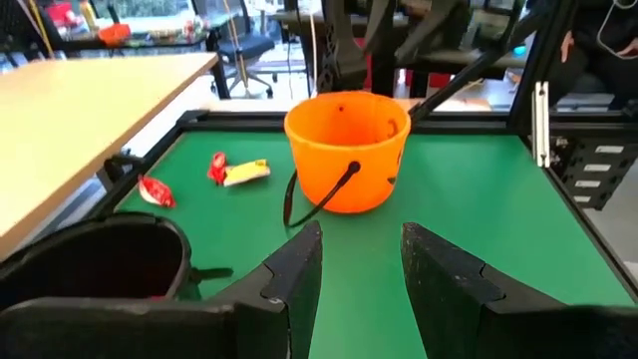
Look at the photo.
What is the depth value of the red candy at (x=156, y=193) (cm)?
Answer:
53.6 cm
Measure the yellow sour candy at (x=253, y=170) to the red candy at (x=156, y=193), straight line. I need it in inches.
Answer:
6.5 in
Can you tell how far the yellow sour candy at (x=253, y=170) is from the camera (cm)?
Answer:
56.6 cm
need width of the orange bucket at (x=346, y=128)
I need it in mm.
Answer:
149 mm
